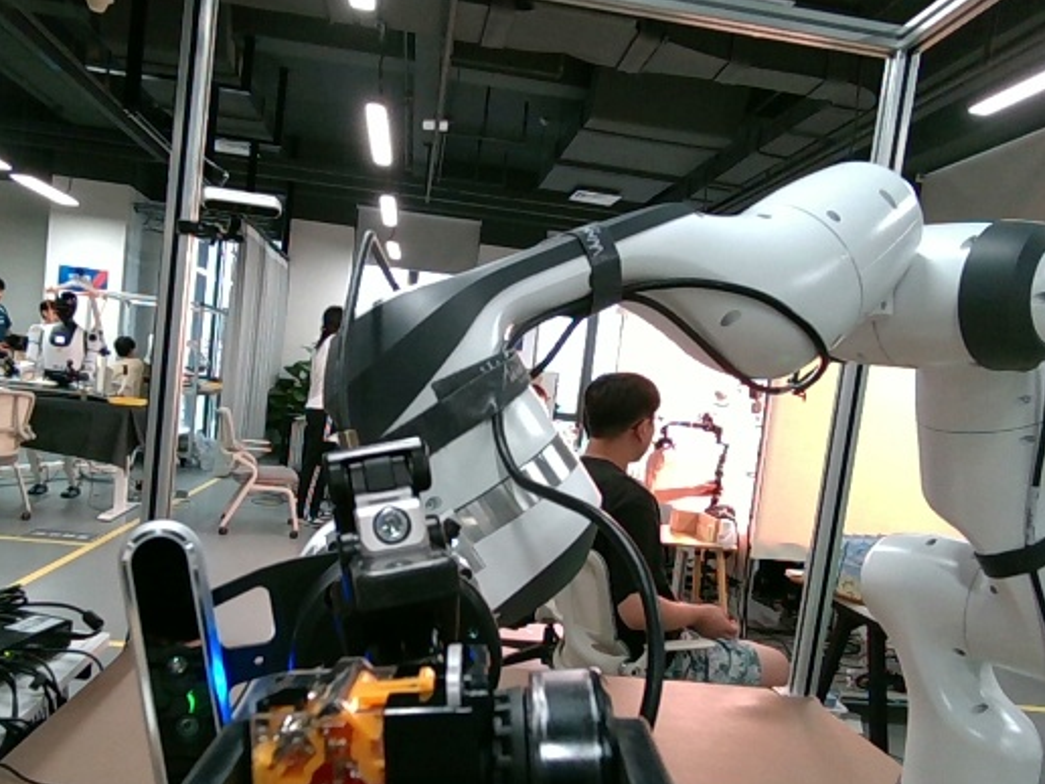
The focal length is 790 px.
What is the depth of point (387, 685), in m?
0.146
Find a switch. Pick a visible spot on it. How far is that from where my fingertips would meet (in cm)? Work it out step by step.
Where the fingertips would meet: at (439, 751), depth ≈ 16.4 cm
Switch: at (316, 778), depth ≈ 13.7 cm
Ahead = object depth - fingertip depth = 13.7 - 16.4 = -2.7 cm
Right of the fingertips ≈ -2.0 cm
Down from the fingertips ≈ -0.5 cm
Total distance = sqrt(ahead^2 + right^2 + down^2) = sqrt((-2.7)^2 + (-2.0)^2 + (-0.5)^2) = 3.4 cm
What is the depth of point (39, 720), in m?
1.053
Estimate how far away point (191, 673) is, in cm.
21.1
